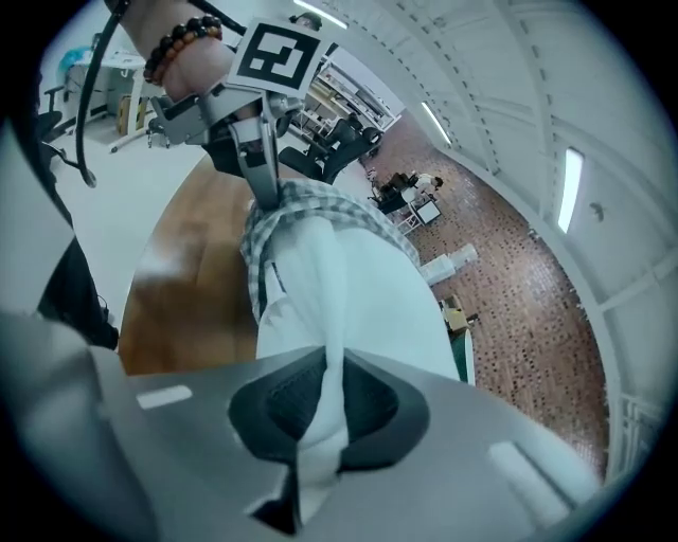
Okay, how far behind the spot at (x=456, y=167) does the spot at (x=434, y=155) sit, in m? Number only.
0.59
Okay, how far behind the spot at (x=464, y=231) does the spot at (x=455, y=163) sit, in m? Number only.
0.50
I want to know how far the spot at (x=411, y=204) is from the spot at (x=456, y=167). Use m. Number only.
1.64
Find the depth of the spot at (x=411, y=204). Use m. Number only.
3.32
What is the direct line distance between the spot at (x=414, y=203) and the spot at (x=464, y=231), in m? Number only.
1.25
